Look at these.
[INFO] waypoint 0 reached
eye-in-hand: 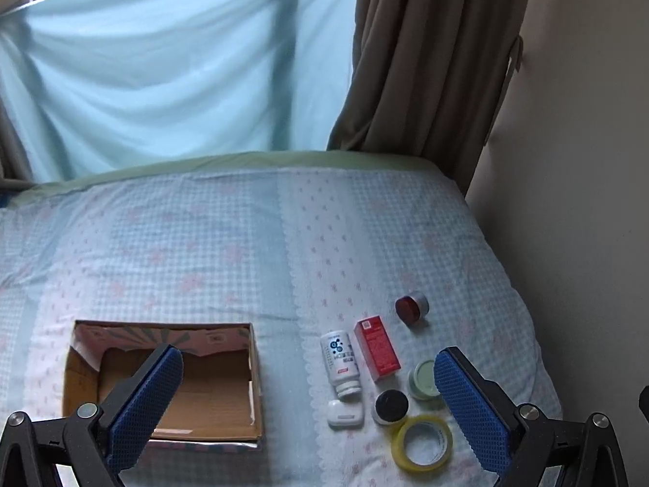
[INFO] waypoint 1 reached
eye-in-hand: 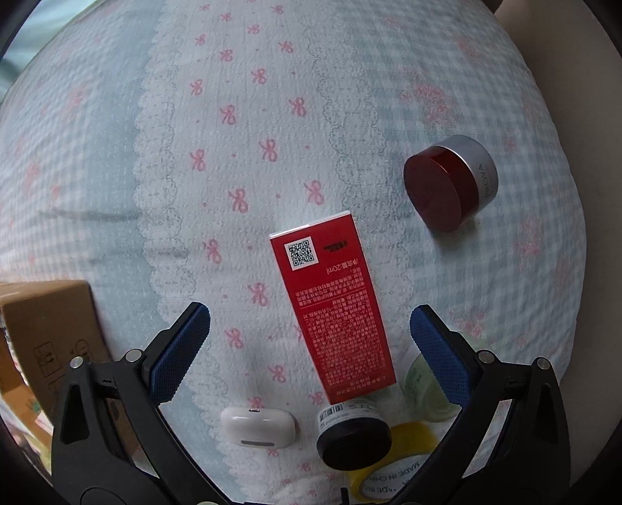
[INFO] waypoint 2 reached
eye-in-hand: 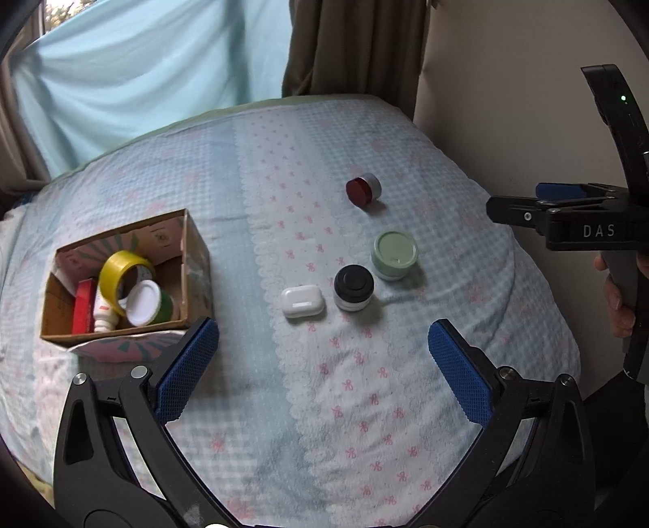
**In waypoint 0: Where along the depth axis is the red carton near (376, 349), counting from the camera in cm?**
47.2 centimetres

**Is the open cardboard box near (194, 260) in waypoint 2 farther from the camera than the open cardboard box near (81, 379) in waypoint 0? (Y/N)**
N

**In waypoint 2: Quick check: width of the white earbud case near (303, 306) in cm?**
4.3 centimetres

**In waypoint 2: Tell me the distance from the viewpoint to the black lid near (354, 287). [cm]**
31.4 centimetres

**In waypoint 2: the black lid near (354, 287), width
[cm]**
5.2 centimetres

